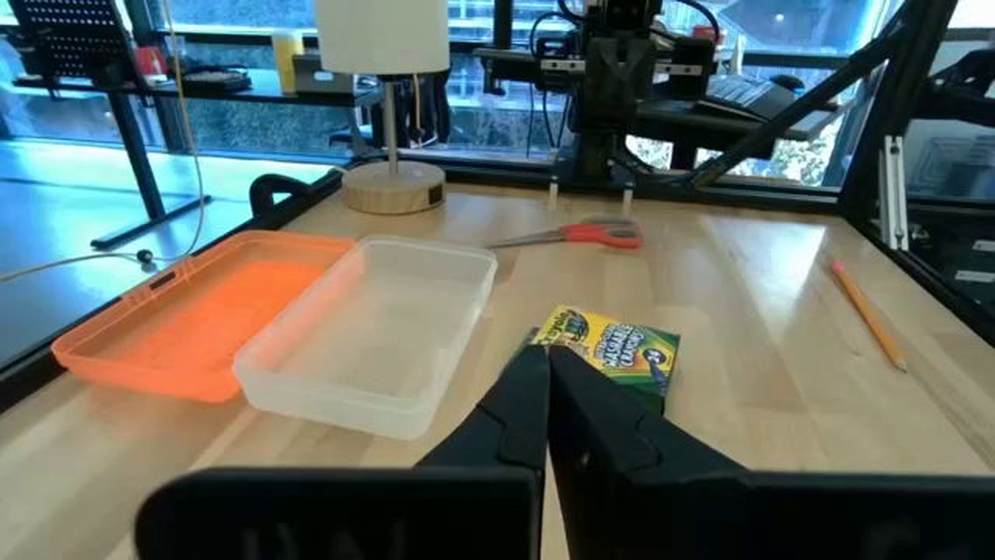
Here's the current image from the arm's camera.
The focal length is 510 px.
Operator: Tell me the along-axis distance from the gripper's tips to the crayon box at (613, 346). (Unit: centimetres) Answer in JSON.
Robot: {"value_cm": 23}
Operator: Which way is the crayon box at (613, 346) from the fingertips, left or right, and how far? (Unit: centimetres) Answer in JSON. Count right as positive.
Robot: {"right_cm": 7}
